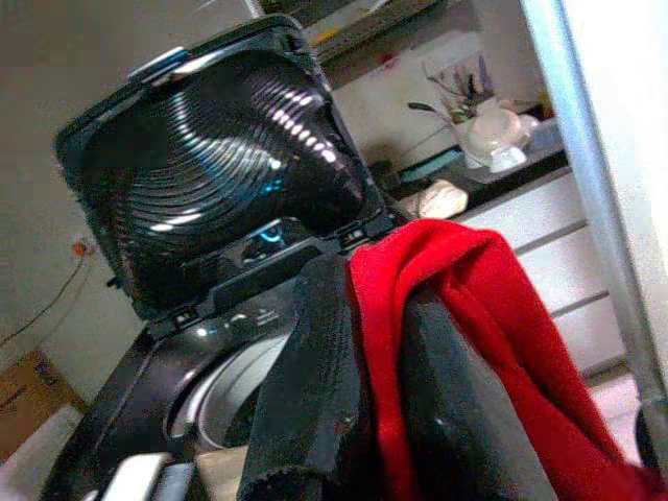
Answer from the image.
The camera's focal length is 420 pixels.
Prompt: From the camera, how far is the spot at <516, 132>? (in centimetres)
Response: 107.0

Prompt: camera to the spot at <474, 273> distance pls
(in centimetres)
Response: 9.2

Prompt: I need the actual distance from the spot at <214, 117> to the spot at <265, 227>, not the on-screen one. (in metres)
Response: 0.197

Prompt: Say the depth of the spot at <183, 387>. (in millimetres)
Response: 763

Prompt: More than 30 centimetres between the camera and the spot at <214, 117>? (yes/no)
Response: Yes

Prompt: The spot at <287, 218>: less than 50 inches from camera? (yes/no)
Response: Yes

